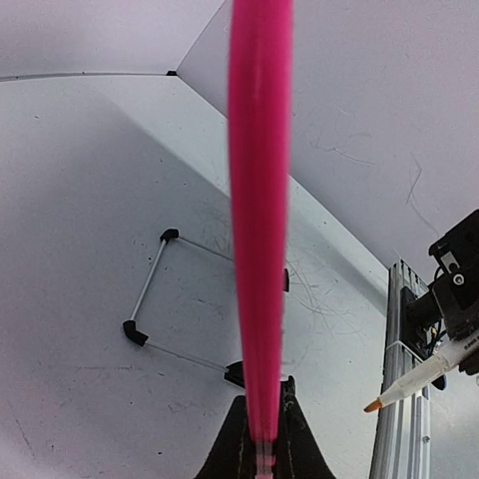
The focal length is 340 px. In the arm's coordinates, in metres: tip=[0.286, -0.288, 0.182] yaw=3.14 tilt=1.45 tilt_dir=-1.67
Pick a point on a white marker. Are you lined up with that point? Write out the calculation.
White marker: pixel (476, 344)
Going straight down, the gripper lands: below the image
Offset right in the image ≈ 0.067 m
Offset up in the image ≈ 0.019 m
Image right, in the arm's axes = (cos(yaw), sin(yaw)) = (cos(3.14), sin(3.14)) = (-1.000, 0.002)
Image up, in the arm's axes = (-sin(yaw), cos(yaw)) = (-0.002, -1.000)
Move = offset right · image right + offset up · image up = 0.067 · (-1.000, 0.002) + 0.019 · (-0.002, -1.000) = (-0.067, -0.019) m
Target = tip + move = (0.286, -0.288) + (-0.067, -0.019) = (0.219, -0.307) m
Length of the move = √((-0.067)² + (-0.019)²) = 0.070 m
Lined up (within 0.02 m)? 0.070 ≥ 0.02, so no
